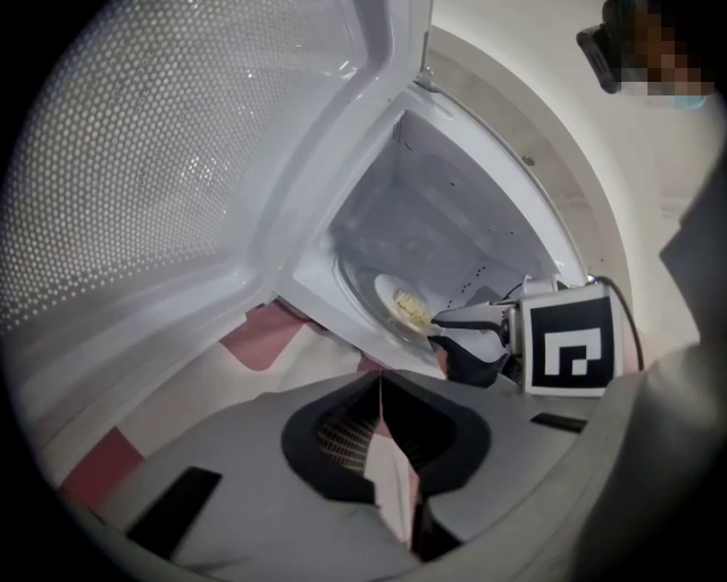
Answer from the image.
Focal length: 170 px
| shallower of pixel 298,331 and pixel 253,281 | Pixel 253,281. |
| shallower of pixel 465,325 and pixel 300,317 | Pixel 465,325. |
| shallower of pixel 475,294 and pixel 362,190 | Pixel 362,190. |
